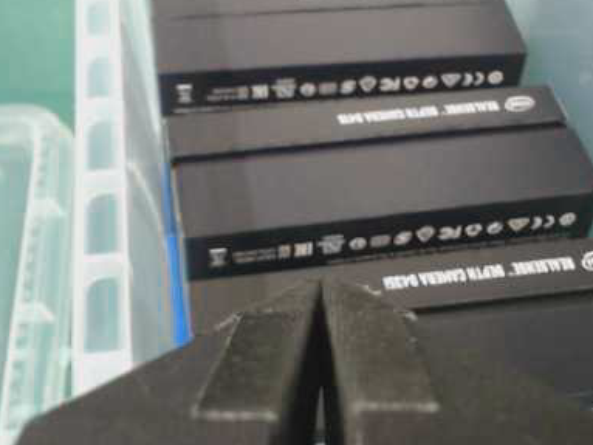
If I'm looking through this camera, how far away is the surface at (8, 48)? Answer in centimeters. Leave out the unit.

57.8

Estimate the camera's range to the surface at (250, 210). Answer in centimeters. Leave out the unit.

34.0

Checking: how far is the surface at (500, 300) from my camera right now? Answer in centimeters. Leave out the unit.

31.6

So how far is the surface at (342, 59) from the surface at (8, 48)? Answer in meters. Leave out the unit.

0.255

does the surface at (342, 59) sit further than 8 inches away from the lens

yes

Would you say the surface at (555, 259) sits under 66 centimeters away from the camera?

yes

